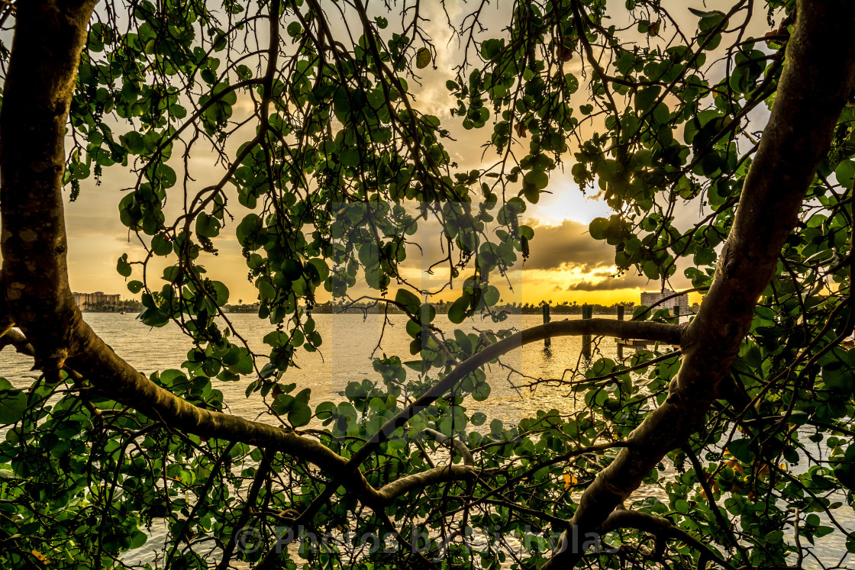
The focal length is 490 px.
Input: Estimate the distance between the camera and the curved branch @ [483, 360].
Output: That's 1.57 meters.
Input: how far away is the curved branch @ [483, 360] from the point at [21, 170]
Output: Looks like 1.28 meters.
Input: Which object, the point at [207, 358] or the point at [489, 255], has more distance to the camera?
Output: It's the point at [207, 358].
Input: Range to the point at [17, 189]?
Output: 1.07 meters, roughly.
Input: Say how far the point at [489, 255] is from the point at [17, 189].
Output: approx 1.13 meters
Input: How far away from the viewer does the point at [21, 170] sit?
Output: Maybe 1.06 meters.
